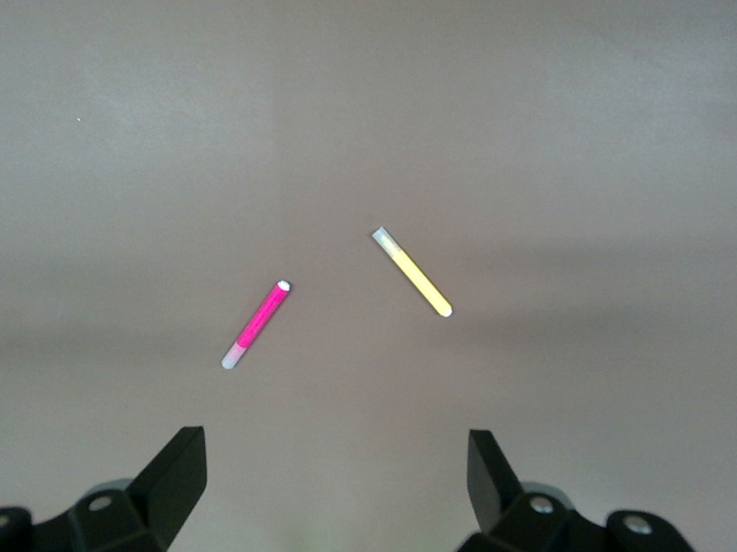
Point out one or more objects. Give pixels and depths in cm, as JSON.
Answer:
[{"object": "magenta pen", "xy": [256, 324], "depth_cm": 53.7}, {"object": "yellow pen", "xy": [411, 271], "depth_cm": 51.5}]

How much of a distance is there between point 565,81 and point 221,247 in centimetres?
42.3

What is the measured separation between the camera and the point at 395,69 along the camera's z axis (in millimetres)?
470

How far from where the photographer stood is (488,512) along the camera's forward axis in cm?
12.5

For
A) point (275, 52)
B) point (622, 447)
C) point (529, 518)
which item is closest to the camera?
point (529, 518)

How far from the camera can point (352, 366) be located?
55.6cm

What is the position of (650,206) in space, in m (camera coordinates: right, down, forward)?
(0.318, -0.082, 0.505)

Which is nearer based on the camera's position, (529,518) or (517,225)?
(529,518)

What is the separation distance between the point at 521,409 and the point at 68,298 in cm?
57.8

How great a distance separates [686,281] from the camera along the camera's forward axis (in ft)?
1.726

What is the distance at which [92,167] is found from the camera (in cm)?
49.6

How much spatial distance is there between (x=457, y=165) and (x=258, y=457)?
1.474 ft

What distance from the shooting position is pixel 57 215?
50.9 cm

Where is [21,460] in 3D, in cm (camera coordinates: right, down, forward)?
(-46.8, 24.5, 59.1)

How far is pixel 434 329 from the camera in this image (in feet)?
1.781

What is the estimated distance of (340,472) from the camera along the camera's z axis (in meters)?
0.595

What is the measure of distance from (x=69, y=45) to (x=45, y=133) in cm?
9.8

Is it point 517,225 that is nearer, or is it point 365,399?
point 517,225
